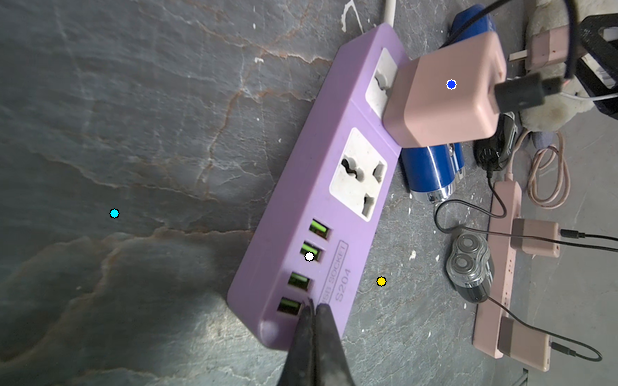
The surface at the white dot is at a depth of 10.0 centimetres.
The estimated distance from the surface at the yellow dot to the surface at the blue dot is 13.7 centimetres.
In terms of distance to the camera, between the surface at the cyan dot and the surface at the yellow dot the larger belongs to the surface at the yellow dot.
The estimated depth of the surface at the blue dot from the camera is 9.8 centimetres.
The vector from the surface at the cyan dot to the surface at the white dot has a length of 7.3 centimetres.
